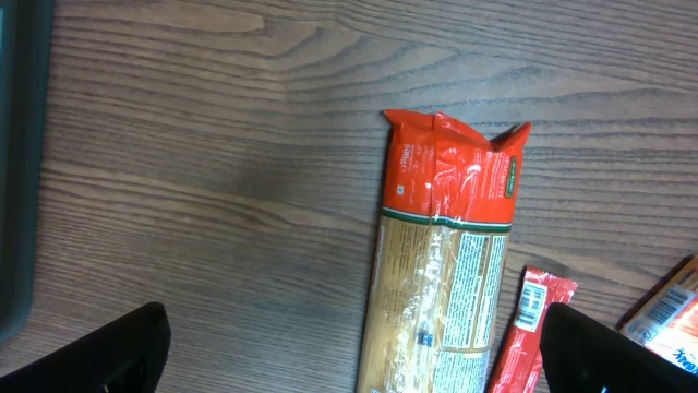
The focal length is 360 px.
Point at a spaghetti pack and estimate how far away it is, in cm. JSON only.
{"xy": [443, 272], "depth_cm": 21.5}
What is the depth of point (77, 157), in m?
0.25
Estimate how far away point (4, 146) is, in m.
0.23
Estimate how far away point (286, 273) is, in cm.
25.4
